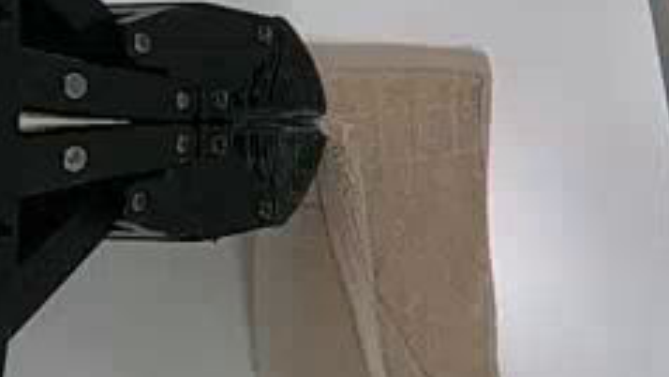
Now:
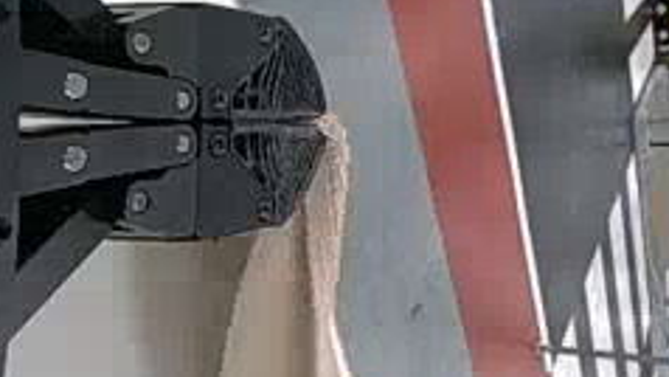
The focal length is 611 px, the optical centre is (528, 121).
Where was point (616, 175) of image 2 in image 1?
out of view
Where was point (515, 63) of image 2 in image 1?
out of view
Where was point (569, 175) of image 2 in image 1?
out of view
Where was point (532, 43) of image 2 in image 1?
out of view
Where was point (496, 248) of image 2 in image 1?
out of view
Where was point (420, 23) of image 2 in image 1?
out of view
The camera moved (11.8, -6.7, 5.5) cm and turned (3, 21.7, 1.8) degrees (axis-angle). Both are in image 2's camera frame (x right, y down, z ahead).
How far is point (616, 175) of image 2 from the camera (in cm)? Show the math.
In image 1: out of view, so can't triangulate
Depth ~ 580.7 cm
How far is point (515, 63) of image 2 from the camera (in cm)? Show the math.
In image 1: out of view, so can't triangulate
Depth ~ 335.7 cm
